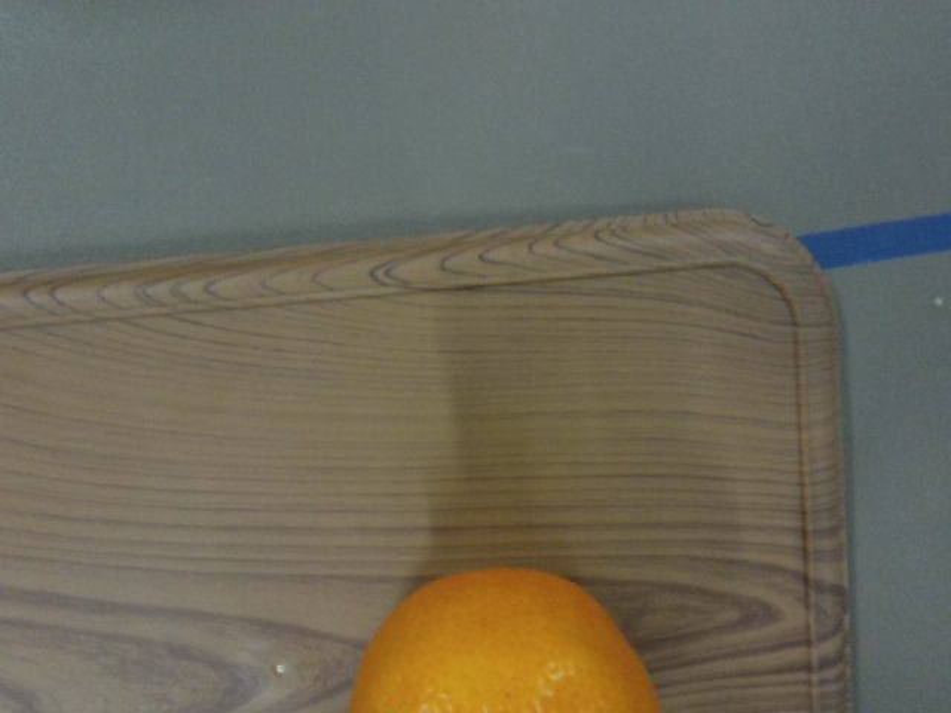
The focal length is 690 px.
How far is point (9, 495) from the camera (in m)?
0.172
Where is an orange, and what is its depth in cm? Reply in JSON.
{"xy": [504, 652], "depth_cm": 13.7}
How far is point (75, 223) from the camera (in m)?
0.178
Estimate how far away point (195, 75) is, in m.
0.174
